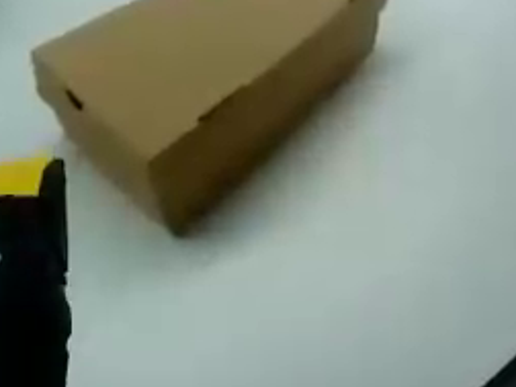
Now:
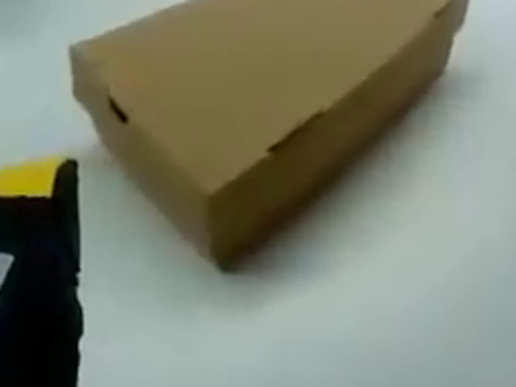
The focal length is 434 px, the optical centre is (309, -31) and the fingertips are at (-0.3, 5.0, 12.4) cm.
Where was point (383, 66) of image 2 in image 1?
[300, 46]
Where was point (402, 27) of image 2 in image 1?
[319, 11]
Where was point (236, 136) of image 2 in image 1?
[172, 109]
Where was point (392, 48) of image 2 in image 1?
[308, 30]
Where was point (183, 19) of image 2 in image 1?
[129, 17]
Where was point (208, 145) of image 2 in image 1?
[149, 118]
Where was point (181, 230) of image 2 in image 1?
[137, 202]
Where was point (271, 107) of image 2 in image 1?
[203, 85]
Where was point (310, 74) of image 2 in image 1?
[237, 56]
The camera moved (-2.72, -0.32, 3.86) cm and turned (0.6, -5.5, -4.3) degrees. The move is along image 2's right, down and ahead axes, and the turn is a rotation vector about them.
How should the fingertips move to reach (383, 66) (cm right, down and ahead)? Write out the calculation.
Match in image 1: (300, 46)
Lens distortion: small
With the camera's turn undone = (300, 46) rotated by (-0.6, 5.5, 4.3) degrees = (336, 52)
Disparity in x = 336 - 383 = -47 px
Pixels from centre = 336 - 309 = 27 px
Depth = (focal length * move right - pixels from centre * move ahead) / disparity = (434 * (-2.72) - 27 * 3.86) / (-47) = (-1180.48 - 104.22) / (-47) = -1284.7 / (-47) = 27.3 cm
Right of the camera ≈ 4.8 cm
Down from the camera ≈ 6.3 cm
From the fingertips = (right, down, depth) - fingertips = (4.8, 6.3, 27.3) - (-0.3, 5.0, 12.4) = (5.1, 1.3, 14.9) cm
Between the fingers? no
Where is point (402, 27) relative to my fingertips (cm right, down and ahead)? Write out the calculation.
Match in image 1: (319, 11)
Lens distortion: small
With the camera's turn undone = (319, 11) rotated by (-0.6, 5.5, 4.3) degrees = (358, 18)
Disparity in x = 358 - 402 = -44 px
Pixels from centre = 358 - 309 = 49 px
Depth = (focal length * move right - pixels from centre * move ahead) / disparity = (434 * (-2.72) - 49 * 3.86) / (-44) = (-1180.48 - 189.14) / (-44) = -1369.62 / (-44) = 31.1 cm
Right of the camera ≈ 6.8 cm
Down from the camera ≈ 4.3 cm
From the fingertips = (right, down, depth) - fingertips = (6.8, 4.3, 31.1) - (-0.3, 5.0, 12.4) = (7.1, -0.7, 18.7) cm
Between the fingers? no
